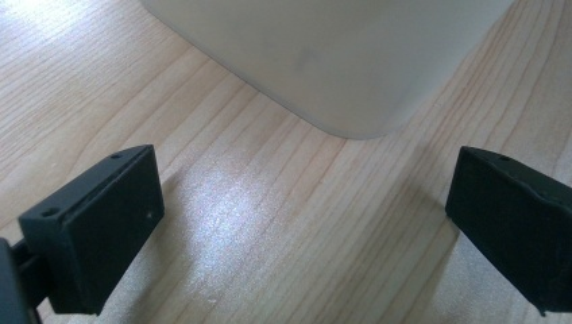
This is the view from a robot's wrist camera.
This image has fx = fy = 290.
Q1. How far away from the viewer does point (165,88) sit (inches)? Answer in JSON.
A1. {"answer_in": 5.3}

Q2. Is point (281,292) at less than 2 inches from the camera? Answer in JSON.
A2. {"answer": false}

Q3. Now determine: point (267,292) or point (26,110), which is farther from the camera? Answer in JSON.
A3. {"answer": "point (26,110)"}

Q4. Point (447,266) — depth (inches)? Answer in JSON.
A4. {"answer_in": 4.3}

